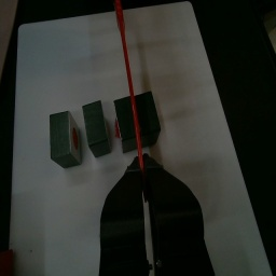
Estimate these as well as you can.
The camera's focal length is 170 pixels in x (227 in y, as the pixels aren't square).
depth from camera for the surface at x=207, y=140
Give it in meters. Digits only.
0.209
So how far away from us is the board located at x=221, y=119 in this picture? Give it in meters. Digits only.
0.217
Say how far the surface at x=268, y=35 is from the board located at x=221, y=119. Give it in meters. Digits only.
0.142
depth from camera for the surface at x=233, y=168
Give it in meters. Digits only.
0.201
